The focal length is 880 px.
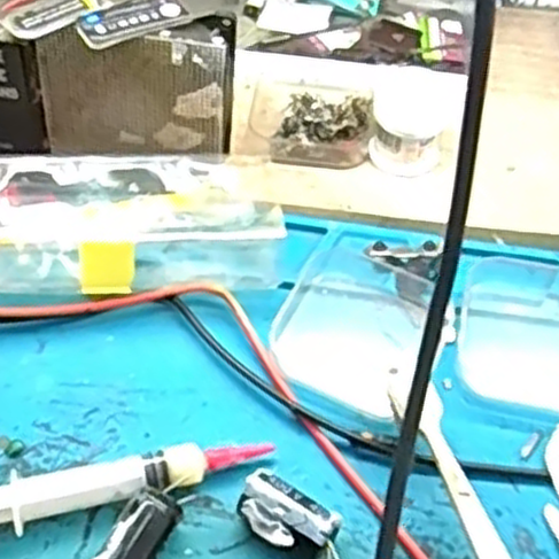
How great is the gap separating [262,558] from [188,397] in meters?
0.07

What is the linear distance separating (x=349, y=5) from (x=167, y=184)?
218 millimetres

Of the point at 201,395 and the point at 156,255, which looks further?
the point at 156,255

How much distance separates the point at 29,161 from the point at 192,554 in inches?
6.90

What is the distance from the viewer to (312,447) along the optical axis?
0.33 meters

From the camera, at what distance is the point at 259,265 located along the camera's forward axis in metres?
0.38

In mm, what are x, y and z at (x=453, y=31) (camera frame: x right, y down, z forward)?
(101, -143, 501)

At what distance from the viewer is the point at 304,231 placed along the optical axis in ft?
1.29

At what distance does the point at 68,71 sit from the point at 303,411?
0.17 metres

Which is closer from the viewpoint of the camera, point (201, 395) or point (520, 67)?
point (201, 395)

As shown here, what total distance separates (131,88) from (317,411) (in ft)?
0.51

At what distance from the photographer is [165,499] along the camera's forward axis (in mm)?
297

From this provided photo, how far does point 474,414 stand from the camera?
33.8cm

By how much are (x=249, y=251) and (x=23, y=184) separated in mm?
100

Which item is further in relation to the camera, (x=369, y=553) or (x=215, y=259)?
(x=215, y=259)

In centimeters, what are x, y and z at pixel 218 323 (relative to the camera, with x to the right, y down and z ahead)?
(-2.5, 1.8, 36.1)

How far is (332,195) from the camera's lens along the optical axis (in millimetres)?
426

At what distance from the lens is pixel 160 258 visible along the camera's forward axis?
1.247 ft

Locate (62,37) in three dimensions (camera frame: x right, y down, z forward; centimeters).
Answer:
(-8.8, -9.8, 35.1)

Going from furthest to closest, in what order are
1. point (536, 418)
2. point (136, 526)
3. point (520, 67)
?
point (520, 67)
point (536, 418)
point (136, 526)

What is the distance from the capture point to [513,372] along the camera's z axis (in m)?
0.35

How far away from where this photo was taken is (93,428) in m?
0.33

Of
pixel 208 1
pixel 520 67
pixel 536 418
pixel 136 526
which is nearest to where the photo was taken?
pixel 136 526
